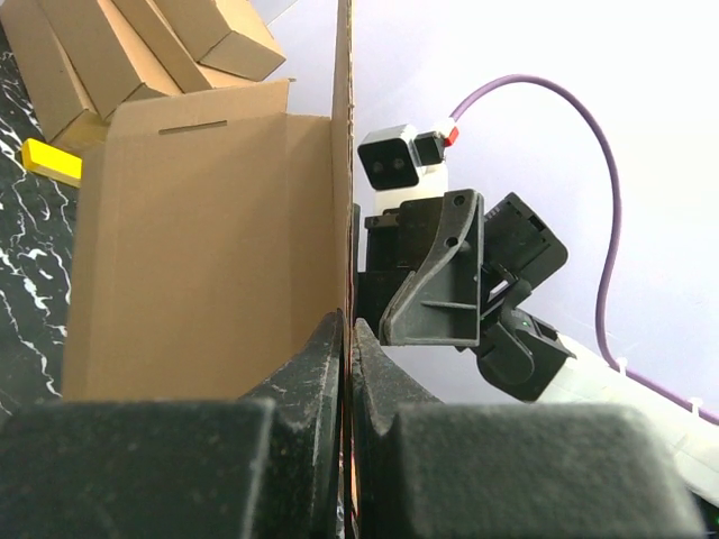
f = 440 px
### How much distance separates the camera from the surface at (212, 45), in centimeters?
approximately 45.4cm

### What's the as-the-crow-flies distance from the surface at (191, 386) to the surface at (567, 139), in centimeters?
approximately 64.7cm

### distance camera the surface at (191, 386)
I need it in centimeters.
approximately 17.8cm

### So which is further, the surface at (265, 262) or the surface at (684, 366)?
the surface at (684, 366)

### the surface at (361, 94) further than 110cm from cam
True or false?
false

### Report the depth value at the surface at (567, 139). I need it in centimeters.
approximately 64.1cm

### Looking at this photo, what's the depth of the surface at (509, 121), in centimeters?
approximately 66.6cm

